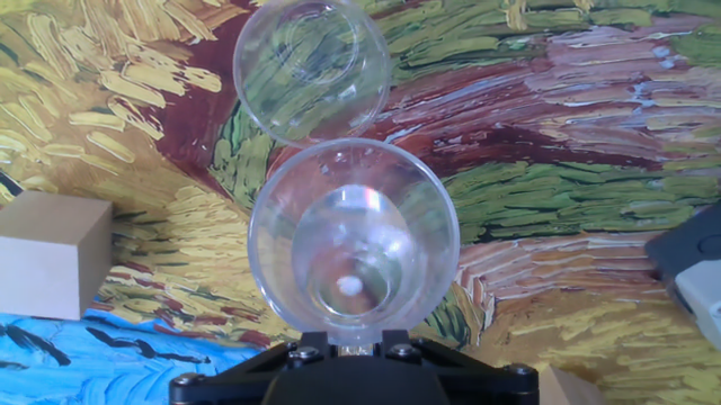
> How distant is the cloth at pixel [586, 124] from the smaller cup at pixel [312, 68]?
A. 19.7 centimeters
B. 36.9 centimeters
A. 19.7 centimeters
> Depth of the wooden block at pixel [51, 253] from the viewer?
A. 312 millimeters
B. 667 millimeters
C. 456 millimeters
A. 312 millimeters
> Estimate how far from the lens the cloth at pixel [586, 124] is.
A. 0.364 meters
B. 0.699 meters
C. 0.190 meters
A. 0.364 meters
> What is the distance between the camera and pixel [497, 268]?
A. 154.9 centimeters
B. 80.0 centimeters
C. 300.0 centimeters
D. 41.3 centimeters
D. 41.3 centimeters
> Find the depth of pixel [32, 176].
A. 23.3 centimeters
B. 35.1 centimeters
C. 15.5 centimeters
B. 35.1 centimeters
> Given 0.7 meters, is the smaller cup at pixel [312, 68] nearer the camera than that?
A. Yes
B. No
A. Yes
